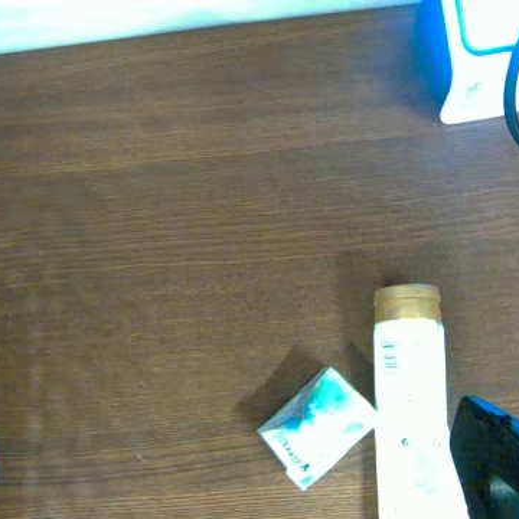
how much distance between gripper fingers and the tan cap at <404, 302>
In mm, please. 291 mm
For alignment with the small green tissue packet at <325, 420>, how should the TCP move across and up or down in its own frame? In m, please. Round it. 0.07 m to the right / 0.18 m down
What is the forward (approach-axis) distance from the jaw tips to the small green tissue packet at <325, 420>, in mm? 179 mm
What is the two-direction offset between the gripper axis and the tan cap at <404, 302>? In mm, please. 136 mm to the right / 111 mm down
